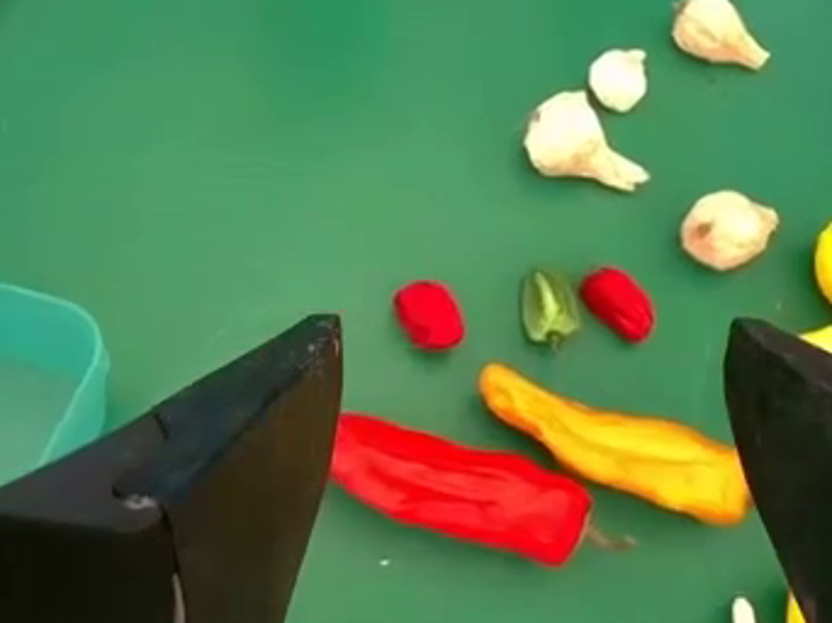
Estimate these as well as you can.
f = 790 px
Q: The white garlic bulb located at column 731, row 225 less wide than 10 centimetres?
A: yes
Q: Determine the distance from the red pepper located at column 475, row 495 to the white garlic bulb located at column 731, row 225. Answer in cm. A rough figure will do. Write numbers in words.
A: nineteen centimetres
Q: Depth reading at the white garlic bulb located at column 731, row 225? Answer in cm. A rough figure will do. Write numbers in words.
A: forty centimetres
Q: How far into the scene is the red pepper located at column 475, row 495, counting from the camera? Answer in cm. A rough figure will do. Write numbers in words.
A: thirty-one centimetres
